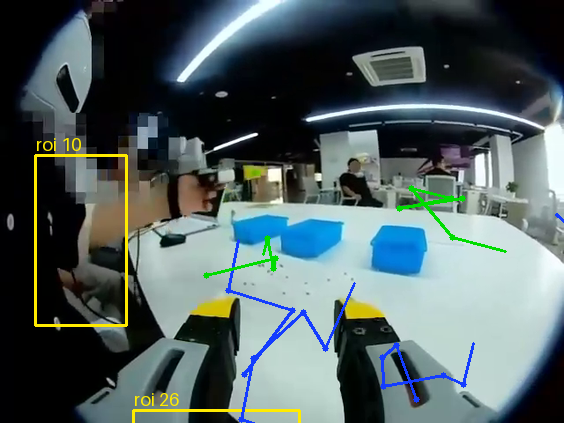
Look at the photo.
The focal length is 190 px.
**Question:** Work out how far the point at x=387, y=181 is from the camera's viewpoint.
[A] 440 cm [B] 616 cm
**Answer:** [A] 440 cm

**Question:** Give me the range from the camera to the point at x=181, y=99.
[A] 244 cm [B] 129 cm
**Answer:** [A] 244 cm

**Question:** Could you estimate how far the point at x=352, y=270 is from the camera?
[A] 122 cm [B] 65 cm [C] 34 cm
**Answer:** [C] 34 cm

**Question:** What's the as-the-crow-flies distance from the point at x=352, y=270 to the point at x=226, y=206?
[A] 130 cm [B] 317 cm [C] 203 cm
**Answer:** [A] 130 cm

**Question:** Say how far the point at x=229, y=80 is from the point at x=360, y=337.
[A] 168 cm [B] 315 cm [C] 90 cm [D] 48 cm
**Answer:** [B] 315 cm

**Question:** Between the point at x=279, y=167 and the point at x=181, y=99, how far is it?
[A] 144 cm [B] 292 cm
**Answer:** [B] 292 cm

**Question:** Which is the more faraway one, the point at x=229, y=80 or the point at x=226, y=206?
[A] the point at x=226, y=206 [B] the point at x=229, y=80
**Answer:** [B] the point at x=229, y=80

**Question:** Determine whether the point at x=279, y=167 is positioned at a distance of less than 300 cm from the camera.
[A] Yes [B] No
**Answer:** [B] No

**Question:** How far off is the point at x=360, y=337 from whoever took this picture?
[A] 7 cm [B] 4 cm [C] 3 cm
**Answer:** [A] 7 cm

